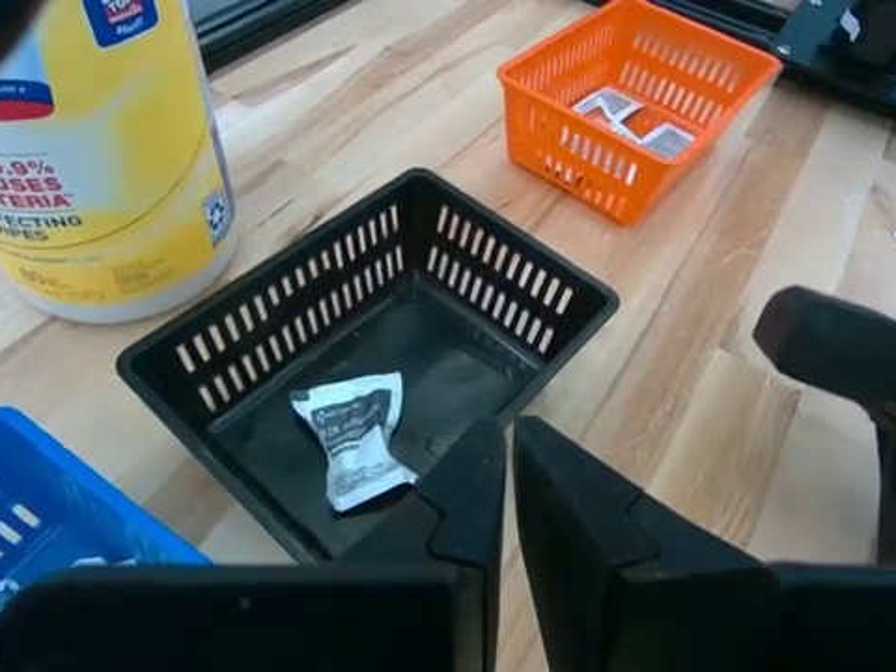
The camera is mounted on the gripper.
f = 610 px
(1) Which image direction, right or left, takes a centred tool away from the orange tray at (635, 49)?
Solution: left
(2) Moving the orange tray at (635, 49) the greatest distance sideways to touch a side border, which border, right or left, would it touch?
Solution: left
